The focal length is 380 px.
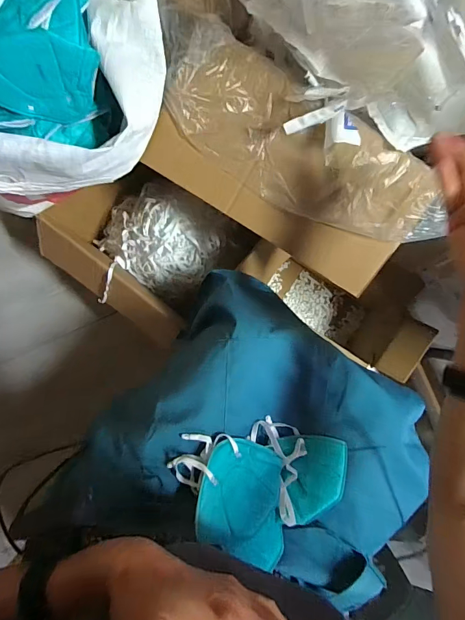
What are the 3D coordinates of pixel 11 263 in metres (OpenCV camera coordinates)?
(-0.606, -0.127, 1.042)

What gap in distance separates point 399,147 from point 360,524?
1.649 feet

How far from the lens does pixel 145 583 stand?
0.809 ft

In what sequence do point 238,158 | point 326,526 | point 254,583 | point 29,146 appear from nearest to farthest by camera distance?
point 254,583, point 29,146, point 326,526, point 238,158

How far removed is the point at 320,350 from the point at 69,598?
1.261 feet

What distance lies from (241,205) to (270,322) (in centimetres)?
18.2

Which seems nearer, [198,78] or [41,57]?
[41,57]

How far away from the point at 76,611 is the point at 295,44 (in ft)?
2.00

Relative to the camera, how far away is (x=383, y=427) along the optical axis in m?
0.52

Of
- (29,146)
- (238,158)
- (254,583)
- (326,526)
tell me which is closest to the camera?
(254,583)

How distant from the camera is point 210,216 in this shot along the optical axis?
29.98 inches

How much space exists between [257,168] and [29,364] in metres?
0.89

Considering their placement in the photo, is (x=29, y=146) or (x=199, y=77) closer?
(x=29, y=146)

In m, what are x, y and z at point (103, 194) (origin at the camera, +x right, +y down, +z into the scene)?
(-0.301, -0.269, 0.887)

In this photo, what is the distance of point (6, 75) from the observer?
0.42 metres

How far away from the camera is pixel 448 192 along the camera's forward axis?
1.198 ft

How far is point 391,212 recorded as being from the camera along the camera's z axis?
20.91 inches

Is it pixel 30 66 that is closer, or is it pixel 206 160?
pixel 30 66

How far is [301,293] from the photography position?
102.6 cm

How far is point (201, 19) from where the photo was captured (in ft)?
1.59

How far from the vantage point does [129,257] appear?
78.7 cm

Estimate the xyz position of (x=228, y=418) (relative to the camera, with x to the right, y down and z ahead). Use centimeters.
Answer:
(-0.5, 14.0, 49.3)

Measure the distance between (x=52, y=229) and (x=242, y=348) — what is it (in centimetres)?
43.9
